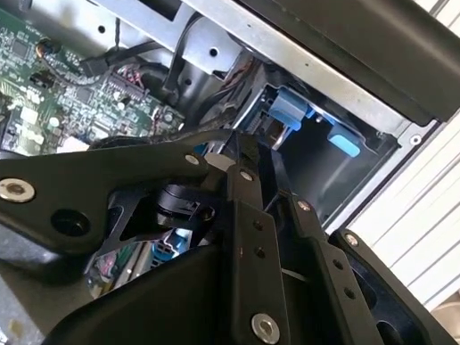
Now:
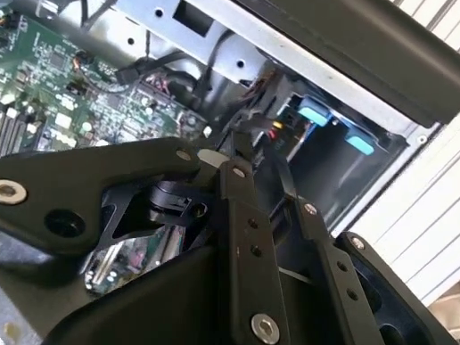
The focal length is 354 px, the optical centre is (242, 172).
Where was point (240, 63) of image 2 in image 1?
[213, 52]
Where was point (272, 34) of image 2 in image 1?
[237, 11]
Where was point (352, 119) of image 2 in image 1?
[336, 116]
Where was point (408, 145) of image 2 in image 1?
[400, 146]
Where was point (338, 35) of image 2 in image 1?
[316, 13]
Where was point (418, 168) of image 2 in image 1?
[414, 171]
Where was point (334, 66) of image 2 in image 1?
[313, 51]
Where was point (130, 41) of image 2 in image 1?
[101, 29]
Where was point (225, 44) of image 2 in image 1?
[195, 29]
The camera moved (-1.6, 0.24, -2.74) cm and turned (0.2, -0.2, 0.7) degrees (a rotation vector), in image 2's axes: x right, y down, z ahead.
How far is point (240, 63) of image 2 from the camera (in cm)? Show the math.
Same point in image 1: (213, 52)
Lens distortion: small
Without the rotation = (213, 52) rotated by (-0.2, 0.2, -0.7) degrees = (213, 54)
Parallax in x = 213 - 240 = -27 px
Pixels from centre = 213 - 242 = -29 px
Depth = (focal length * move right - pixels from centre * move ahead) / parallax = (354 * (-1.6) - (-29) * (-2.74)) / (-27) = (-566.4 - 79.46) / (-27) = -645.86 / (-27) = 23.9 cm
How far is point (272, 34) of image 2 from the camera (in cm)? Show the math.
Same point in image 1: (237, 11)
Lens distortion: small
Without the rotation = (237, 11) rotated by (-0.2, 0.2, -0.7) degrees = (236, 13)
Parallax in x = 236 - 272 = -36 px
Pixels from centre = 236 - 242 = -6 px
Depth = (focal length * move right - pixels from centre * move ahead) / parallax = (354 * (-1.6) - (-6) * (-2.74)) / (-36) = (-566.4 - 16.44) / (-36) = -582.84 / (-36) = 16.2 cm
